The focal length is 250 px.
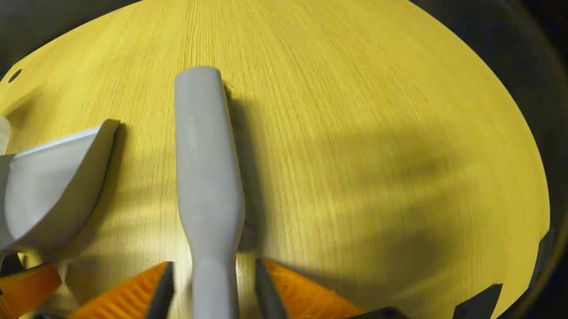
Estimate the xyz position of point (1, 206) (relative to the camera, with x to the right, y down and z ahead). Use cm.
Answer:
(-32.0, 5.4, 14.4)

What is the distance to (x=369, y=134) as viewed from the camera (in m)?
0.210

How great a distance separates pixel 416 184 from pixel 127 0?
75.4cm

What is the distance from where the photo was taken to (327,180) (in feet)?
0.609

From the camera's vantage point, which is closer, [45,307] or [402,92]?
[45,307]

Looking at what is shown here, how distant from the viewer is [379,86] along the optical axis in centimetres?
24.2

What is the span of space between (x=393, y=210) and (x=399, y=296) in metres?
0.071

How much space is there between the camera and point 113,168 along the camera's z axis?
0.604ft

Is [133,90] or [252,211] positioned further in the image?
[133,90]

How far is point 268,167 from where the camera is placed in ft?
0.617

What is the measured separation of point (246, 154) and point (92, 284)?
17.4 centimetres

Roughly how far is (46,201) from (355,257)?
283 mm

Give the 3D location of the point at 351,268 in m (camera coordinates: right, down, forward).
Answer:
(0.051, 0.079, 0.152)

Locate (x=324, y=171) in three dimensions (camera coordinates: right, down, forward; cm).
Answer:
(3.1, 0.9, 18.9)

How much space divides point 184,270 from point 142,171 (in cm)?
9.9

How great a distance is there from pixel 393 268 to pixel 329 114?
14.9 cm

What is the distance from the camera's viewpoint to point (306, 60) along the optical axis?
259mm

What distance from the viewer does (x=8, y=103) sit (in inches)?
10.65

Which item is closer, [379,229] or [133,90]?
[379,229]

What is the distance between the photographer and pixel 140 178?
179 millimetres

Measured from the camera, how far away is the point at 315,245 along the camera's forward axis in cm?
16.0
